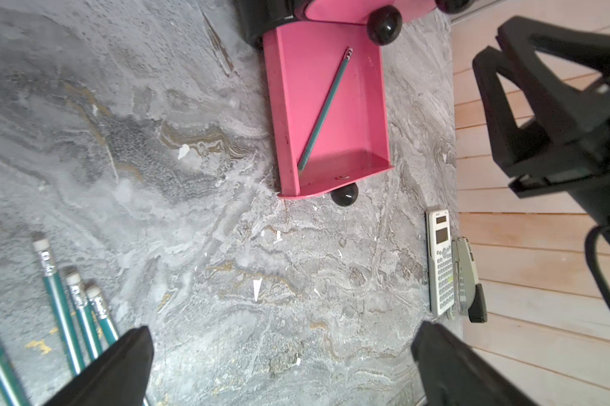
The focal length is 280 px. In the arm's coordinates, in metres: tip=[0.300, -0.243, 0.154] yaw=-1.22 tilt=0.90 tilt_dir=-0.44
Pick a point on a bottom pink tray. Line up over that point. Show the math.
Bottom pink tray: at (304, 46)
Spot straight below the gripper: (152, 270)
Offset right in the picture ≈ 0.131 m
Offset up in the picture ≈ 0.195 m
Picture right, in the arm's axes = (cos(yaw), sin(yaw)) = (cos(-1.22), sin(-1.22)) = (0.344, -0.939)
Picture up, in the arm's axes = (-sin(yaw), cos(yaw)) = (0.939, 0.344)
Move = offset right × picture right + offset up × picture up = 0.131 × (0.344, -0.939) + 0.195 × (0.939, 0.344) = (0.228, -0.056) m
Target = tip + move = (0.300, -0.243) + (0.228, -0.056) = (0.528, -0.299) m
Length of the move = √(0.228² + (-0.056)²) = 0.235 m
Lined up before the move (within 0.02 m)? 0.235 ≥ 0.02, so no
